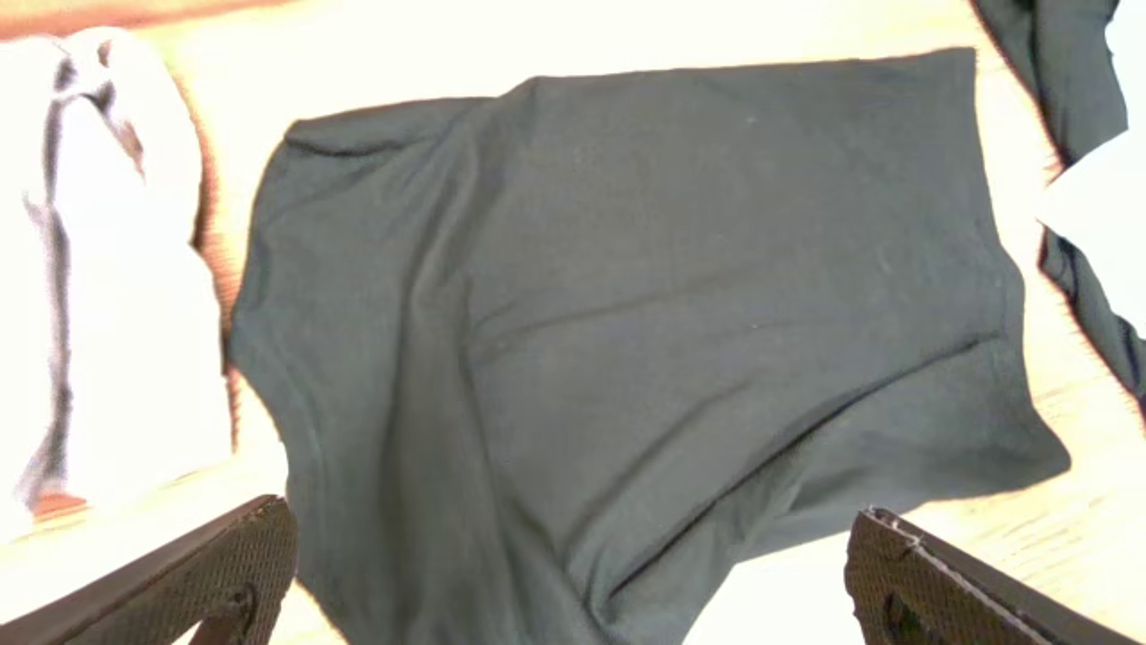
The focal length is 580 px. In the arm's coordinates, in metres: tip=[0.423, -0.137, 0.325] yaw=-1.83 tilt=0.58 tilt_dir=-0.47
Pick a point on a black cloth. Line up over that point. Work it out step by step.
Black cloth: pixel (627, 339)
Spot straight below the gripper: (509, 420)
Error right in the picture ~ 0.087 m
Error up in the picture ~ 0.061 m
Picture right, in the arm's axes = (cos(yaw), sin(yaw)) = (cos(-1.83), sin(-1.83)) = (-0.256, -0.967)
Picture up, in the arm's axes = (-sin(yaw), cos(yaw)) = (0.967, -0.256)
Move = error right * picture right + error up * picture up = 0.087 * (-0.256, -0.967) + 0.061 * (0.967, -0.256) = (0.037, -0.100) m
Goal = tip + move = (0.423, -0.137) + (0.037, -0.100) = (0.460, -0.237) m
Length of the move = sqrt(0.037**2 + (-0.100)**2) = 0.107 m
Lined up to begin with (within 0.02 m)? 0.107 >= 0.02, so no
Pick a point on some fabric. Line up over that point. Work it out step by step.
Fabric: pixel (117, 411)
Spot straight below the gripper: (509, 420)
Error right in the picture ~ -0.226 m
Error up in the picture ~ 0.007 m
Picture right, in the arm's axes = (cos(yaw), sin(yaw)) = (cos(-1.83), sin(-1.83)) = (-0.256, -0.967)
Picture up, in the arm's axes = (-sin(yaw), cos(yaw)) = (0.967, -0.256)
Move = error right * picture right + error up * picture up = -0.226 * (-0.256, -0.967) + 0.007 * (0.967, -0.256) = (0.065, 0.217) m
Goal = tip + move = (0.423, -0.137) + (0.065, 0.217) = (0.488, 0.080) m
Length of the move = sqrt(0.065**2 + 0.217**2) = 0.227 m
Lined up to begin with (within 0.02 m)? 0.227 >= 0.02, so no
